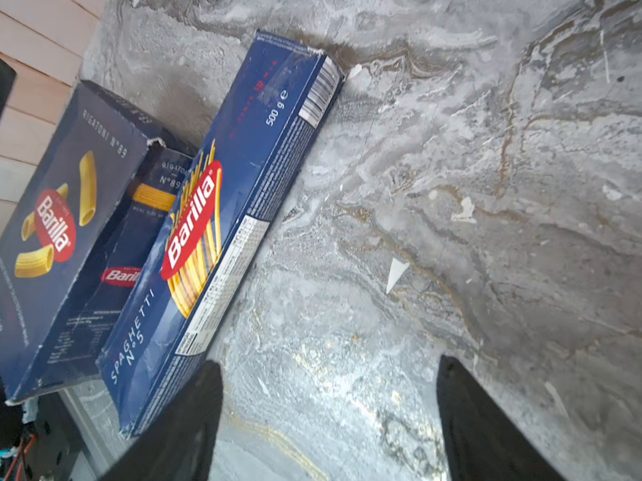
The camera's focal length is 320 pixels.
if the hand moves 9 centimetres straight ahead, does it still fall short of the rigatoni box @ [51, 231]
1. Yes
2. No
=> 1. Yes
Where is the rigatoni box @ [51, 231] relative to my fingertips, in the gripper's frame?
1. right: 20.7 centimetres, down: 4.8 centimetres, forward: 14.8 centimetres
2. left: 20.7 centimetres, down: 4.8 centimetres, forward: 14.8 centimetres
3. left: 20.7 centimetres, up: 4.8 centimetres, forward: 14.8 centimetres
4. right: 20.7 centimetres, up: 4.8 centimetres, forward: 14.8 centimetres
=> 2. left: 20.7 centimetres, down: 4.8 centimetres, forward: 14.8 centimetres
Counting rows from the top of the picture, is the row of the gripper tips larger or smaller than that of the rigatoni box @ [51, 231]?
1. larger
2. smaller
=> 1. larger
